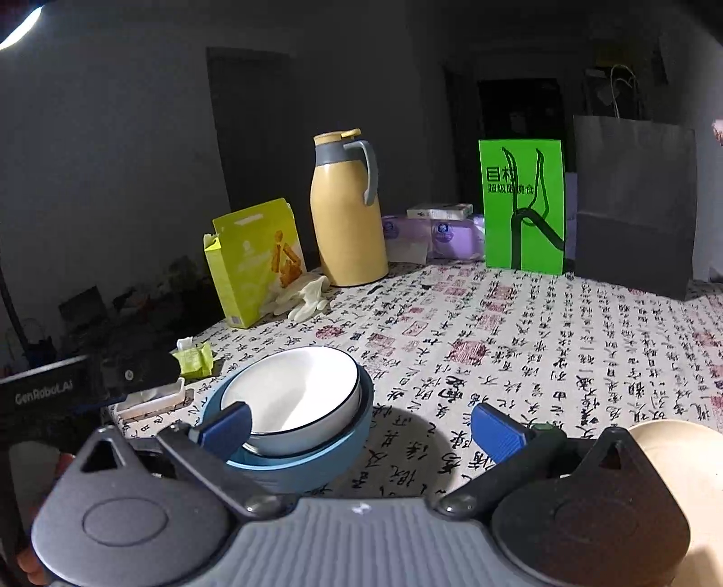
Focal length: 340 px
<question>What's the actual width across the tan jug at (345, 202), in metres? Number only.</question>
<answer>0.136</answer>
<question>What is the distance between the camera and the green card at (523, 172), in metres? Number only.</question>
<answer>0.560</answer>
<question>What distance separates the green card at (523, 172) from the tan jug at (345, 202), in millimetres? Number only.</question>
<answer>363</answer>
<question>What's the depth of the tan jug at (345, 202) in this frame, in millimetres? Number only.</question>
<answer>616</answer>
